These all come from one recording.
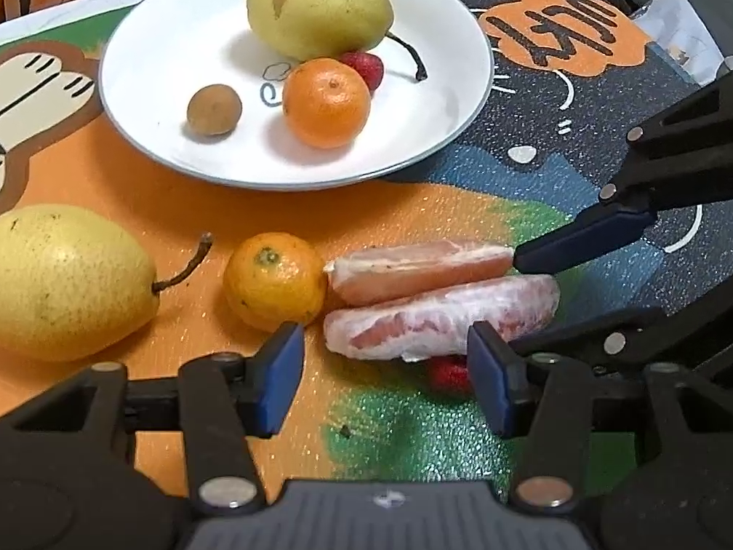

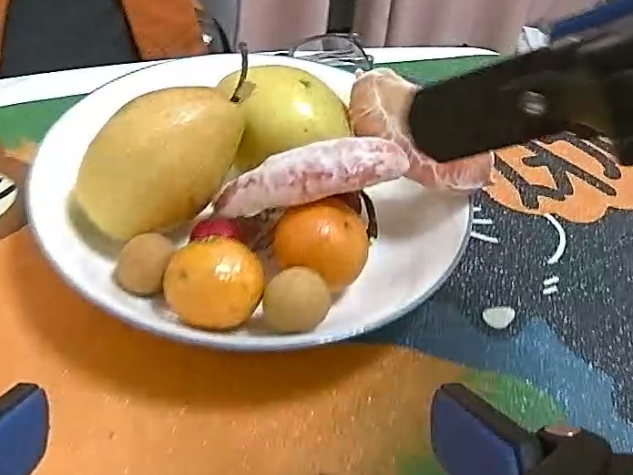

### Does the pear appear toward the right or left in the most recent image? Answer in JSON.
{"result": "left"}

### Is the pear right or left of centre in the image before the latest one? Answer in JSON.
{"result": "left"}

